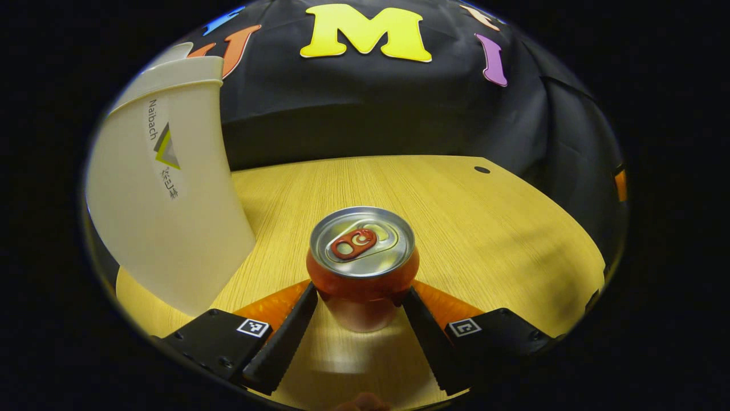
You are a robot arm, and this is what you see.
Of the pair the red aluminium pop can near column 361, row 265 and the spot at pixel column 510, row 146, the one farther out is the spot at pixel column 510, row 146.
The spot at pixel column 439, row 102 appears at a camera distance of 39cm.
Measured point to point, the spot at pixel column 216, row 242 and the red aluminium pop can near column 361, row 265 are 18cm apart.
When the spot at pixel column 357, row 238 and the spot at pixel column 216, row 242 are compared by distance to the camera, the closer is the spot at pixel column 357, row 238.
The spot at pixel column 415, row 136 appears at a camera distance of 47cm.
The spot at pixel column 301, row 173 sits 42cm from the camera.
